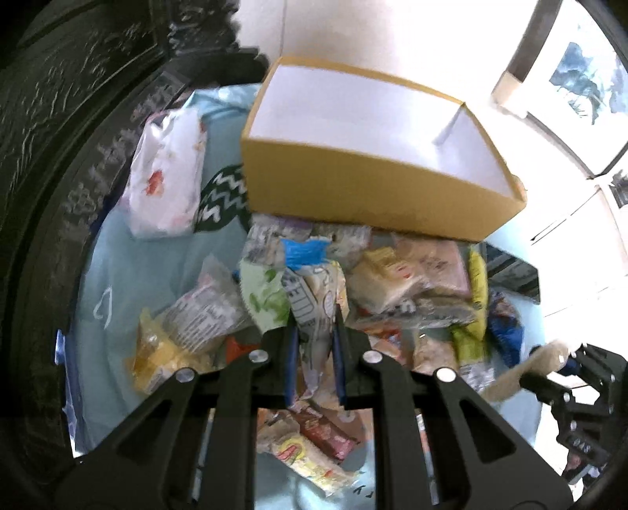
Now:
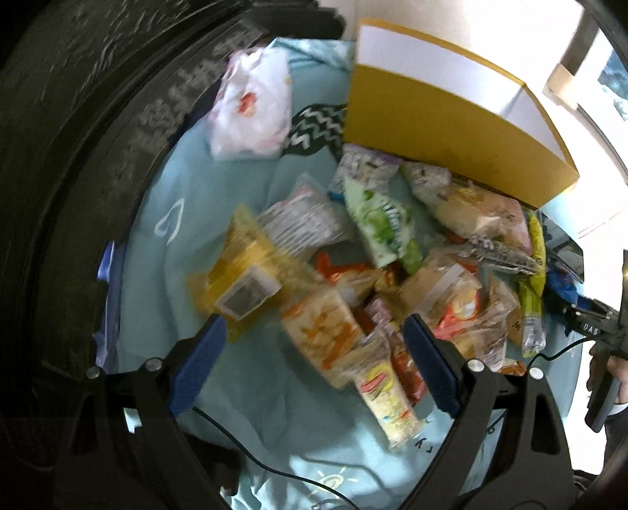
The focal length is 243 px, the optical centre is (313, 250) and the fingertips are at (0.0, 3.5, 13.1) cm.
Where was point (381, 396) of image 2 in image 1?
[297, 463]
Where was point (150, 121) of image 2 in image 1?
[74, 208]
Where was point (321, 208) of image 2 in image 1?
[223, 298]
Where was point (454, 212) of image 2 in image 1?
[360, 285]
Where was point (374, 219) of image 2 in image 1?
[274, 303]
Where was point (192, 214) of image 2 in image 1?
[120, 299]
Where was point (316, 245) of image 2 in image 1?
[221, 335]
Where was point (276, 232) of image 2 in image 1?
[183, 325]
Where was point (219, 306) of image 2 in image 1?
[147, 393]
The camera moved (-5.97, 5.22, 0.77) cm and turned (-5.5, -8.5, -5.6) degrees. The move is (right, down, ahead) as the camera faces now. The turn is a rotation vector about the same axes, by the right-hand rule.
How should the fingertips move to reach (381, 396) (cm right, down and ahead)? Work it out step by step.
In image 1: (297, 463)
Lens distortion: too large to triangulate
Depth ≈ 15.6 cm
Right of the camera ≈ 5.2 cm
Down from the camera ≈ 11.2 cm
Offset = (right, down, depth) − fingertips = (5.2, 11.2, 15.6) − (0.0, 3.5, 13.1) = (5.2, 7.7, 2.5) cm
Between the fingers? no
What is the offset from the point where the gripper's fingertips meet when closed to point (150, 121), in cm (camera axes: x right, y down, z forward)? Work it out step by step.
In image 1: (74, 208)
Lens distortion: too large to triangulate
Depth ≈ 19.4 cm
Right of the camera ≈ -17.9 cm
Down from the camera ≈ -14.3 cm
Offset = (right, down, depth) − fingertips = (-17.9, -14.3, 19.4) − (0.0, 3.5, 13.1) = (-17.9, -17.8, 6.3) cm
Between the fingers? no
